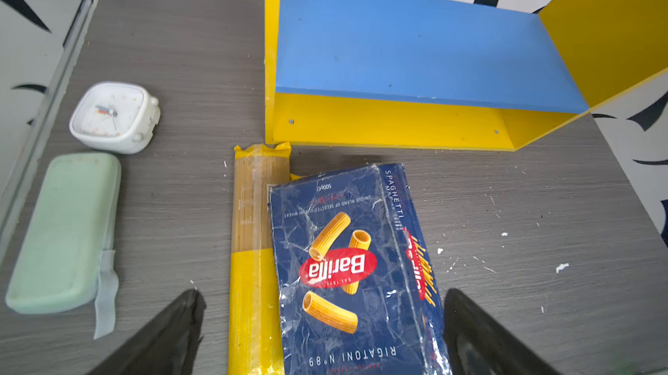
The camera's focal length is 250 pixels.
To extend this photo's scene beyond the white clock at 113,115, continuing away from the gripper, should I add canvas on the left or right edge?
a. left
b. right
Answer: a.
Holding the white clock at 113,115 still, which way must the gripper be shifted, left or right as the camera sees it, to end up at the white clock at 113,115?
a. right
b. left
Answer: b.
